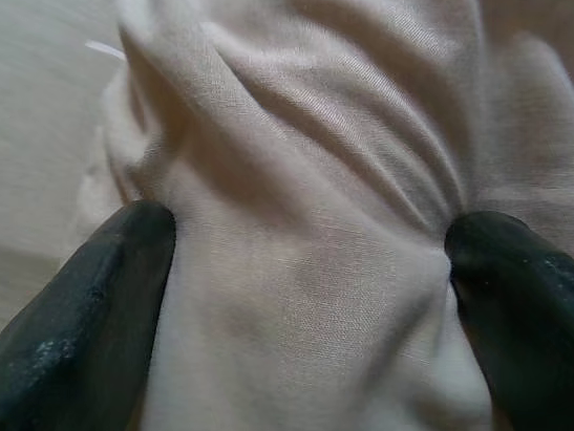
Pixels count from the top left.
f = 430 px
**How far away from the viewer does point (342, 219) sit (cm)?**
Maybe 7.9cm.

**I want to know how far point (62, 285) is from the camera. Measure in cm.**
Point (62, 285) sits about 6.3cm away.

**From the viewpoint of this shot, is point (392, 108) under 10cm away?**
Yes.

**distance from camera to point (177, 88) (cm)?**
The camera is 8.8cm from point (177, 88).

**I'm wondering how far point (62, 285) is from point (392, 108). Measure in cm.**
My estimate is 6.8cm.

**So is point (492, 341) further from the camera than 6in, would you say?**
No.

